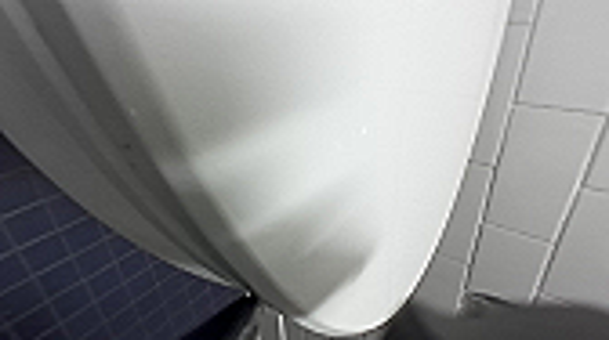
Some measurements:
Input: Distance of the white wall tiles at (563, 135) from the lens, in metres?
Output: The picture puts the white wall tiles at (563, 135) at a depth of 0.346 m.
Input: Can you tell how far pixel (531, 251) is from the camera, in metres?
Output: The distance between the lens and pixel (531, 251) is 0.412 m.
Input: How far is pixel (27, 298) to the white wall tiles at (563, 135), in metres?
Output: The 3D distance between pixel (27, 298) and the white wall tiles at (563, 135) comes to 0.716 m.
Input: How far does pixel (27, 298) lie from the point of view of this shot, in metres?
Output: The camera is separated from pixel (27, 298) by 0.462 m.
